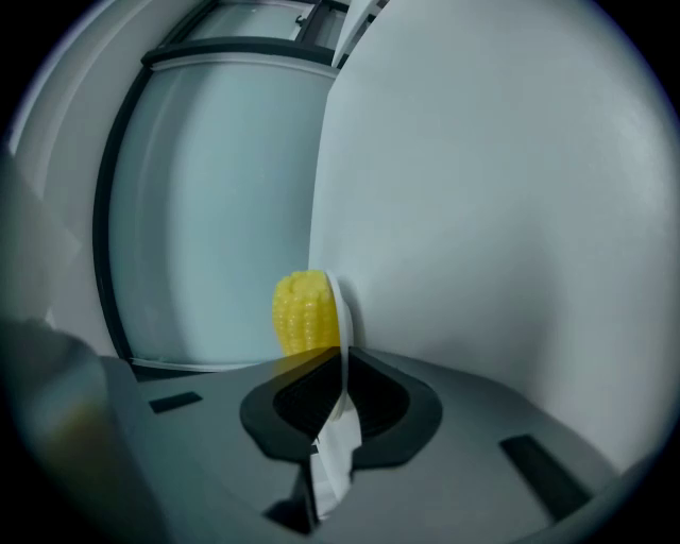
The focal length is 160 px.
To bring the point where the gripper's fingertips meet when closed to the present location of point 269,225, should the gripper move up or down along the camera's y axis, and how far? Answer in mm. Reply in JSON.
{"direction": "up", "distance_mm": 230}

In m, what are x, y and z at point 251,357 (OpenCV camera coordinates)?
(-0.436, 0.422, 0.660)

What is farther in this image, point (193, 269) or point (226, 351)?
point (226, 351)

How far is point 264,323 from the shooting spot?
2.164 ft

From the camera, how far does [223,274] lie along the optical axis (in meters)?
0.563

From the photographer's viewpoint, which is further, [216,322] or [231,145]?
[216,322]

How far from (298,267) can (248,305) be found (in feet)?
0.895

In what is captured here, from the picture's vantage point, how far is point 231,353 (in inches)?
24.41

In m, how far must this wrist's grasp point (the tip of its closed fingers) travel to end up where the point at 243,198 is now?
0.660

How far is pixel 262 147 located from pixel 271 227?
33.9 cm

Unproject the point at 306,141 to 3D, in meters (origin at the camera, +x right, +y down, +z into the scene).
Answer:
(-0.150, -0.548, 0.571)

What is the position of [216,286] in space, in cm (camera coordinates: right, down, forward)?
(-51.3, 6.6, 55.8)

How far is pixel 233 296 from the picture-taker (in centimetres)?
59.1

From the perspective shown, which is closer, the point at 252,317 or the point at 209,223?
the point at 209,223

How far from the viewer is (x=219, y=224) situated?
1.715ft

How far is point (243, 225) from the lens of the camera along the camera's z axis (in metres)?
0.560

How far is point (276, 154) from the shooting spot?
54.3 centimetres

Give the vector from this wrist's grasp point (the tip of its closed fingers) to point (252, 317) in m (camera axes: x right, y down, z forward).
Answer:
(-0.384, 0.153, 0.529)

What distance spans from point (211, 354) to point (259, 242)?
0.582m

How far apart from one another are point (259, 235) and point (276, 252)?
0.096 meters

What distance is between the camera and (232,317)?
602mm

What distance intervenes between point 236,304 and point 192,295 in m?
0.195

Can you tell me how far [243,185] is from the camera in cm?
52.7

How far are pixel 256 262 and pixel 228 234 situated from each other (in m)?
0.158
